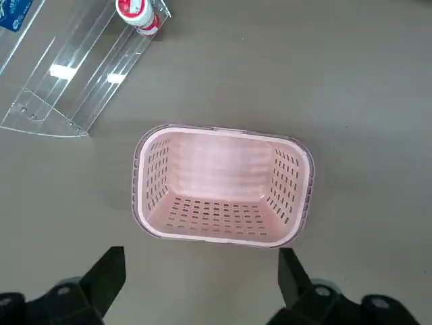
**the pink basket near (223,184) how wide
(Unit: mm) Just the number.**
200

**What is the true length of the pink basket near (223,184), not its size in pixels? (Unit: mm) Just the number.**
301

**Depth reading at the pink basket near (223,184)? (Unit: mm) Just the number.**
613

